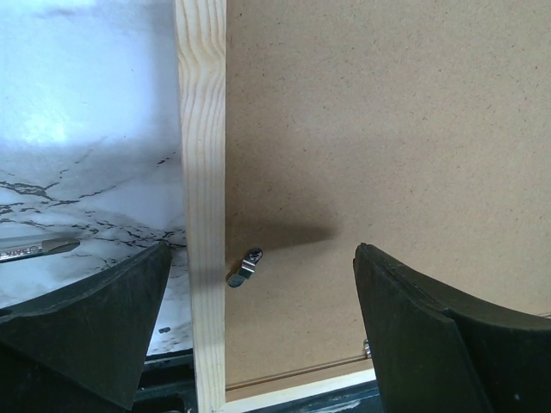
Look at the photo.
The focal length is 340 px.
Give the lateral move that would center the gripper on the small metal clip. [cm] left 0.9 cm
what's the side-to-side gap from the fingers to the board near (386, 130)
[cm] right 5.6 cm
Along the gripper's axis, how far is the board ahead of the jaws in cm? 4.5 cm
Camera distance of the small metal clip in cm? 16.2 cm
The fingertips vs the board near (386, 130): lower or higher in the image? lower
